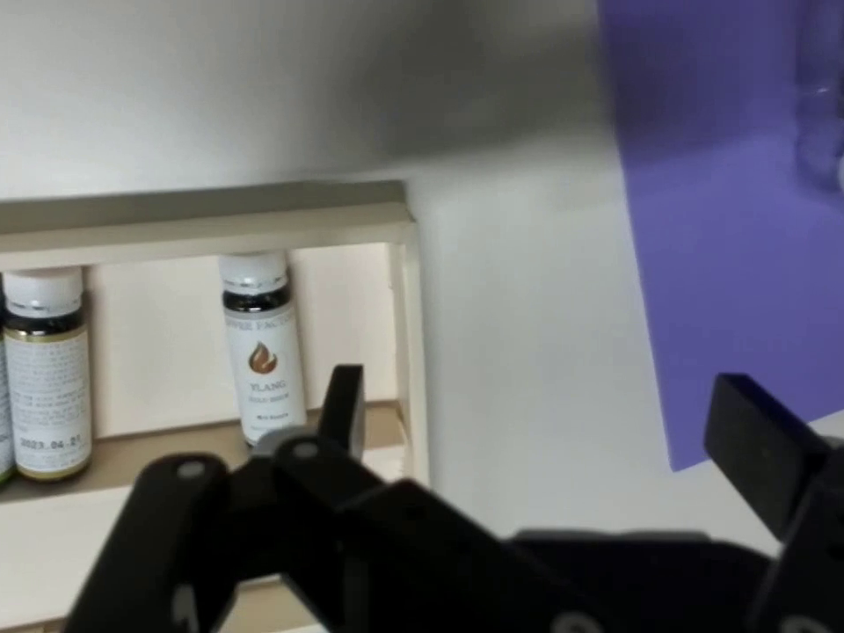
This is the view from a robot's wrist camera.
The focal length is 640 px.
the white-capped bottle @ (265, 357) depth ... 0.23 meters
